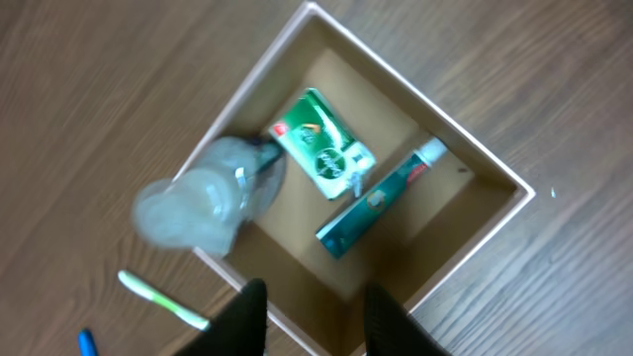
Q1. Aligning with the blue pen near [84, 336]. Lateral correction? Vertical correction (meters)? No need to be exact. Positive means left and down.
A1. 0.28, 0.27

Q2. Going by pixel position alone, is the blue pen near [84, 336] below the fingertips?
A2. Yes

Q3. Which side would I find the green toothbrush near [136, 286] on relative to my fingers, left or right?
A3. left

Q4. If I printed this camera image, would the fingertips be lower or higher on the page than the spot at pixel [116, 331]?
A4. Higher

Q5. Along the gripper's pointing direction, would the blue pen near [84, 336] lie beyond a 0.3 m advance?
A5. No

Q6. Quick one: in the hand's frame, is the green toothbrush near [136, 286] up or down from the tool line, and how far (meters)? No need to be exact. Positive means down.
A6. 0.20

